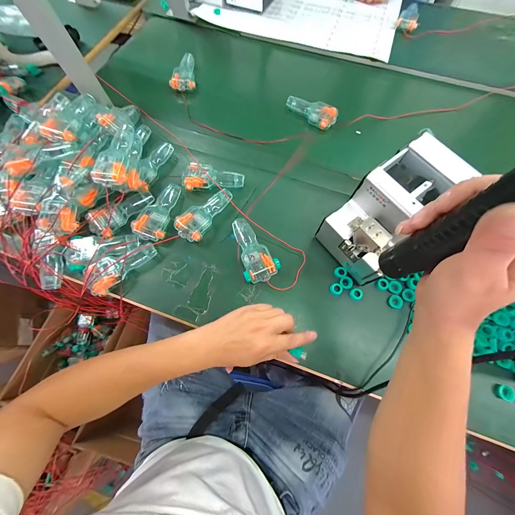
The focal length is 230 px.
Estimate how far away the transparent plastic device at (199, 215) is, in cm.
44.0
